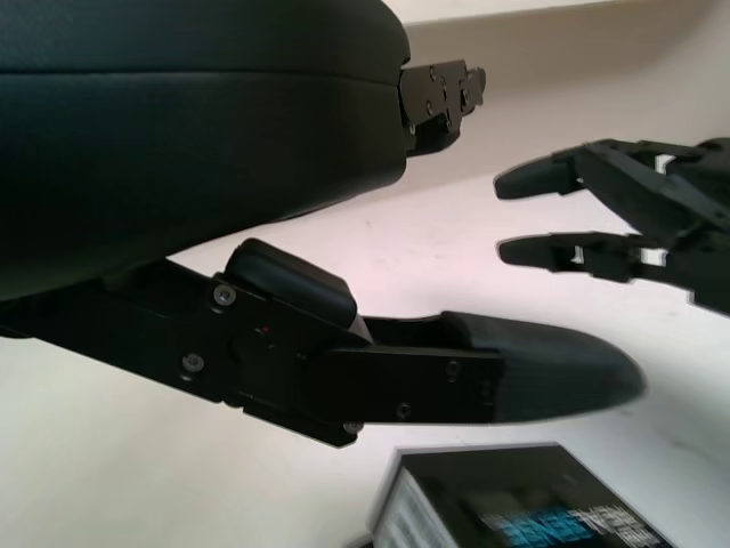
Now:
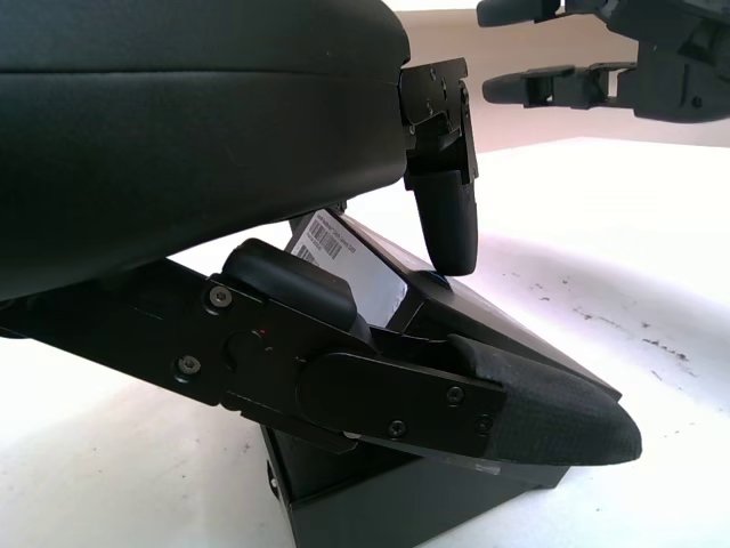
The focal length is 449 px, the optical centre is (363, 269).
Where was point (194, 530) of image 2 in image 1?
out of view
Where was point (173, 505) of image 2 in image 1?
out of view
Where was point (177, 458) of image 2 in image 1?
out of view
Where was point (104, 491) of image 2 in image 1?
out of view
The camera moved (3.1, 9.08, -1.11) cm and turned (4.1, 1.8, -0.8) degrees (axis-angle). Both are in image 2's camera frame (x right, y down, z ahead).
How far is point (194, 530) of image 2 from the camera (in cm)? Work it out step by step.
In image 1: out of view, so can't triangulate
Depth by eye: about 14.4 cm
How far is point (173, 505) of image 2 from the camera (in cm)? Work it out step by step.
In image 1: out of view, so can't triangulate
Depth by eye: about 15.2 cm
